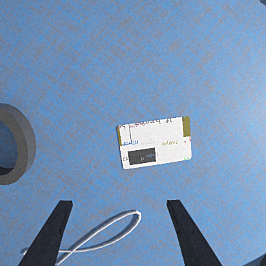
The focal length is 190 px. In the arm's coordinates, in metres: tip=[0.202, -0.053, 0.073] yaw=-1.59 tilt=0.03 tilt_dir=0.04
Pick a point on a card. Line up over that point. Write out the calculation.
Card: pixel (155, 142)
Where the gripper would land: (119, 151)
Offset right in the image: about 0.042 m
Offset up in the image: about 0.012 m
Image right, in the arm's axes = (cos(yaw), sin(yaw)) = (cos(-1.59), sin(-1.59)) = (-0.019, -1.000)
Image up, in the arm's axes = (-sin(yaw), cos(yaw)) = (1.000, -0.019)
Move = offset right * image right + offset up * image up = 0.042 * (-0.019, -1.000) + 0.012 * (1.000, -0.019) = (0.011, -0.042) m
Target = tip + move = (0.202, -0.053) + (0.011, -0.042) = (0.213, -0.095) m
Length of the move = sqrt(0.011^2 + (-0.042)^2) = 0.043 m
Already lined up (within 0.02 m)? 0.043 >= 0.02, so no
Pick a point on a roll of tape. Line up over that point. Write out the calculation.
Roll of tape: pixel (20, 135)
Where the gripper would land: (119, 151)
Offset right in the image: about -0.110 m
Offset up in the image: about 0.027 m
Image right, in the arm's axes = (cos(yaw), sin(yaw)) = (cos(-1.59), sin(-1.59)) = (-0.019, -1.000)
Image up, in the arm's axes = (-sin(yaw), cos(yaw)) = (1.000, -0.019)
Move = offset right * image right + offset up * image up = -0.110 * (-0.019, -1.000) + 0.027 * (1.000, -0.019) = (0.029, 0.109) m
Target = tip + move = (0.202, -0.053) + (0.029, 0.109) = (0.231, 0.056) m
Length of the move = sqrt(0.029^2 + 0.109^2) = 0.113 m
Already lined up (within 0.02 m)? 0.113 >= 0.02, so no
